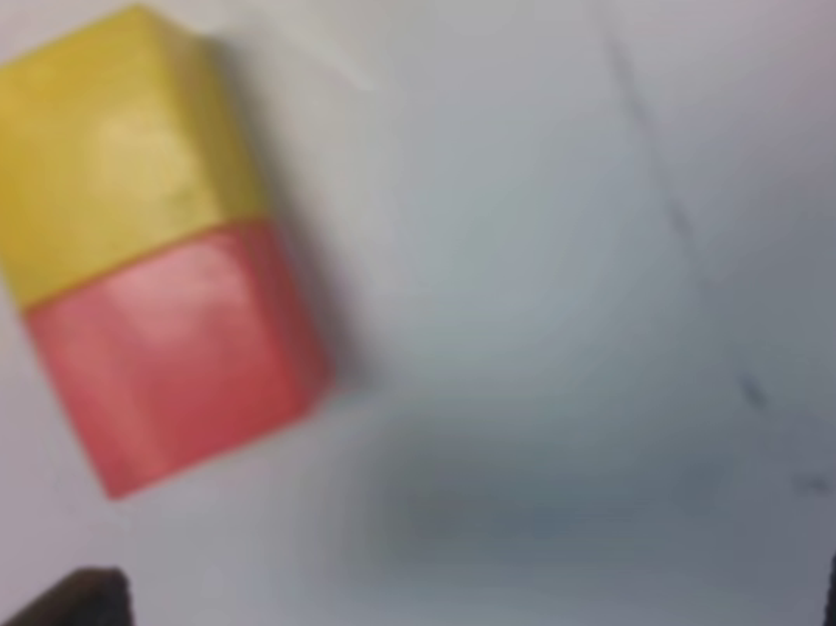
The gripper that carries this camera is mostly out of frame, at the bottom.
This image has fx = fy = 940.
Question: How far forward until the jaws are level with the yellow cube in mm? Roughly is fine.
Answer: 64 mm.

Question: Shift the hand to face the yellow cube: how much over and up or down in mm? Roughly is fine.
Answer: Left: 57 mm; up: 46 mm.

